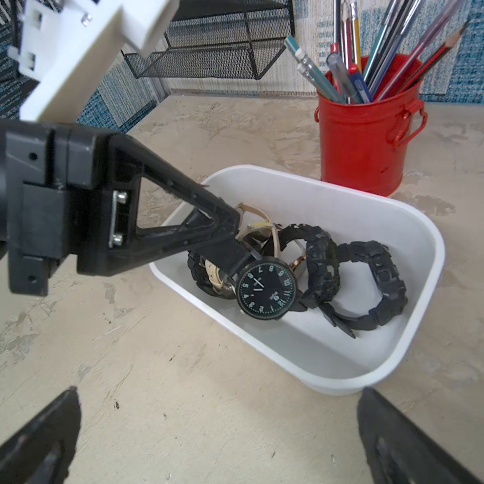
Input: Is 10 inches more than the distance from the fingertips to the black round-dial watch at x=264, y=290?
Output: yes
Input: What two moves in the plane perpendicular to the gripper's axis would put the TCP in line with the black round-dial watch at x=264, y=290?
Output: right by 1.2 inches, down by 1.1 inches
